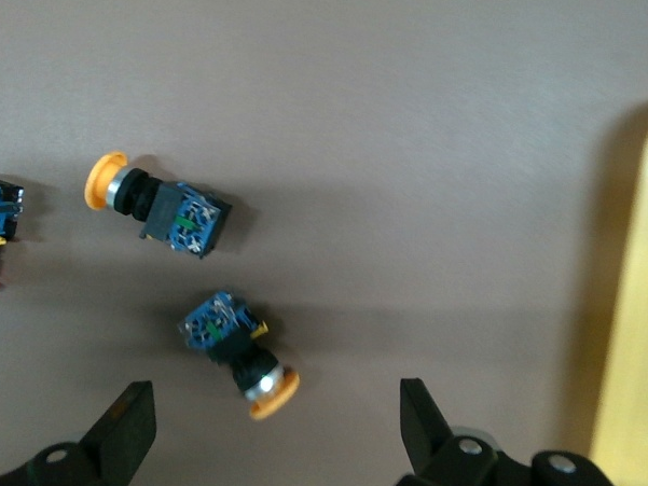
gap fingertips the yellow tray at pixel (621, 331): 19.0 centimetres
